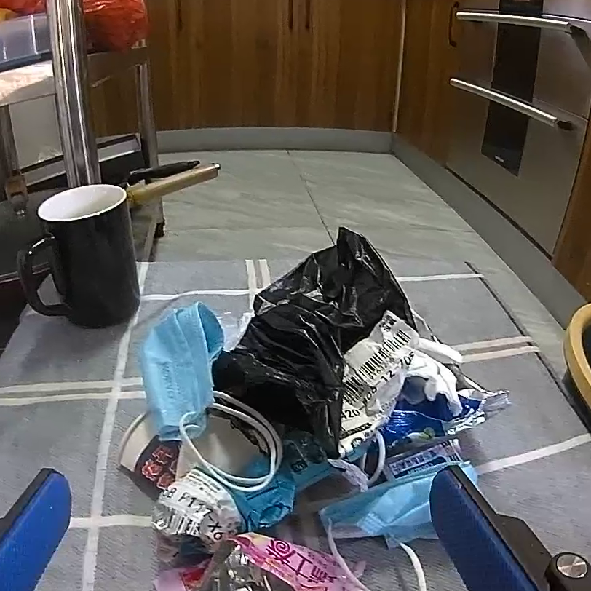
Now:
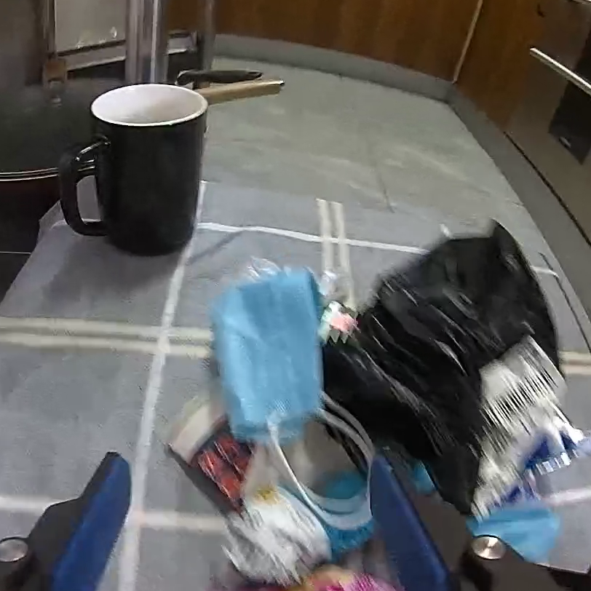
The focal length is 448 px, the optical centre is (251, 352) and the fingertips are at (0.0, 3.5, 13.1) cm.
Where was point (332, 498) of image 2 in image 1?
[246, 478]
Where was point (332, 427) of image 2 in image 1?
[234, 419]
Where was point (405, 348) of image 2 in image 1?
[277, 342]
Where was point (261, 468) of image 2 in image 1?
[182, 461]
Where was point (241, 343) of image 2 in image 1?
[158, 368]
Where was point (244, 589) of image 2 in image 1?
[183, 565]
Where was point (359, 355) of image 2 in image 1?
[243, 355]
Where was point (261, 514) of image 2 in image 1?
[176, 488]
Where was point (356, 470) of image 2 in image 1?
[264, 453]
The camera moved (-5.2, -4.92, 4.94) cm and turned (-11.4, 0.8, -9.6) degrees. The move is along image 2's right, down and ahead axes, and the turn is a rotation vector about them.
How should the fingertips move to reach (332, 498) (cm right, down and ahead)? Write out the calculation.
Same point in image 1: (246, 478)
Lens distortion: small
With the camera's turn undone = (246, 478) rotated by (11.4, -0.8, 9.6) degrees = (227, 383)
Parallax in y = 383 - 498 = -115 px
Pixels from centre = 383 - 352 = 31 px
Depth = (focal length * move down - pixels from centre * move ahead) / parallax = (448 * (-4.92) - 31 * 4.94) / (-115) = (-2204.16 - 153.14) / (-115) = -2357.3 / (-115) = 20.5 cm
Right of the camera ≈ 3.9 cm
Down from the camera ≈ 7.0 cm
Offset = (right, down, depth) - fingertips = (3.9, 7.0, 20.5) - (0.0, 3.5, 13.1) = (3.9, 3.5, 7.4) cm
Between the fingers? no
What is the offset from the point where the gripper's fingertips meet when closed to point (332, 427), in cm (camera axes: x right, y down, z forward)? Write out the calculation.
Same point in image 1: (234, 419)
Lens distortion: small
With the camera's turn undone = (234, 419) rotated by (11.4, -0.8, 9.6) degrees = (225, 326)
Parallax in x = 225 - 332 = -107 px
Pixels from centre = 225 - 251 = -26 px
Depth = (focal length * move right - pixels from centre * move ahead) / parallax = (448 * (-5.2) - (-26) * 4.94) / (-107) = (-2329.6 - (-128.44)) / (-107) = -2201.16 / (-107) = 20.6 cm
Right of the camera = (x - centre x) * depth / focal length = (332 - 251) * 20.6 / 448 = 3.7 cm
Down from the camera = (y - centre y) * depth / focal length = (427 - 352) * 20.6 / 448 = 3.4 cm
Offset = (right, down, depth) - fingertips = (3.7, 3.4, 20.6) - (0.0, 3.5, 13.1) = (3.7, -0.1, 7.5) cm
Between the fingers? no
